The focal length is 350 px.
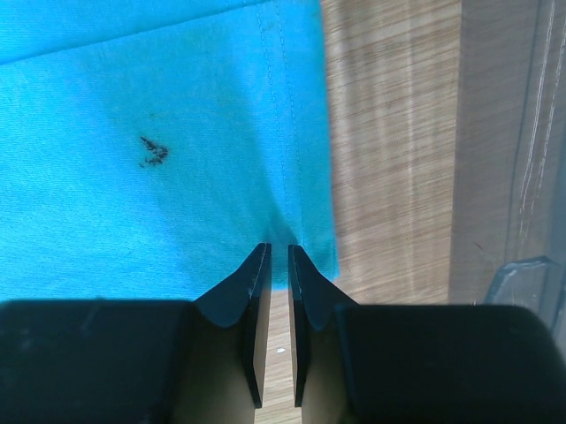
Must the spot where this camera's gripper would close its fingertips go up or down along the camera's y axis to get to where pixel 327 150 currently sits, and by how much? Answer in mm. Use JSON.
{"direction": "up", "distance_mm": 42}

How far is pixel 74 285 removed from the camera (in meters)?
0.157

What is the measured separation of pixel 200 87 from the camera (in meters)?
0.124

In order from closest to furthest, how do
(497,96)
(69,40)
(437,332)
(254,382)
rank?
(437,332), (254,382), (69,40), (497,96)

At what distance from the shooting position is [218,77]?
0.123 m

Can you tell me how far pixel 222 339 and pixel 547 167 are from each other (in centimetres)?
16.2

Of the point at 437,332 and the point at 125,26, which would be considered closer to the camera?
the point at 437,332

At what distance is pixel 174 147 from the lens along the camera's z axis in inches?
5.21

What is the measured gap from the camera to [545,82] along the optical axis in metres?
0.132

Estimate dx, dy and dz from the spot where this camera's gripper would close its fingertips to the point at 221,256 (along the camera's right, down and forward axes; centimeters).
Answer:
(-2.5, 0.2, 0.6)

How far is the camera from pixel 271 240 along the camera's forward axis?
0.154 meters

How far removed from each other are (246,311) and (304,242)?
8.1cm

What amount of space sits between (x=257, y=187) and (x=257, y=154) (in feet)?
0.047

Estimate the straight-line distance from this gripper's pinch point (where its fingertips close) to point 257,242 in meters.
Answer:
0.011

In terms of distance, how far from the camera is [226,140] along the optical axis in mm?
133

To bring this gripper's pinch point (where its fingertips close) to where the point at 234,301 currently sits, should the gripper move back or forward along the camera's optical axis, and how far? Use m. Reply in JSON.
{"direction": "back", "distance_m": 0.066}

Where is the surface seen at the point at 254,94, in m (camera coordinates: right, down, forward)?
(-0.011, -0.043, 0.126)

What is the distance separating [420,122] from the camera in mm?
136

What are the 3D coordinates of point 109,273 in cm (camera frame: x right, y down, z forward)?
(-7.9, 2.8, 15.5)

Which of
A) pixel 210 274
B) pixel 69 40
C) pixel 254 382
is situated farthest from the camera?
pixel 210 274

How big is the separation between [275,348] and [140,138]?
126mm

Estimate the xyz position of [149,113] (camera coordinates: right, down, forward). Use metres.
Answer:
(-0.049, -0.036, 0.124)

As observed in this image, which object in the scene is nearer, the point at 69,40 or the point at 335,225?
the point at 69,40

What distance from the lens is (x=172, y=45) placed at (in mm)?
117

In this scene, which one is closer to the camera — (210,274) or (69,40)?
(69,40)

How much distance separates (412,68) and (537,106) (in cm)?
5.5

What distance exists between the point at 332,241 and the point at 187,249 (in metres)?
0.064
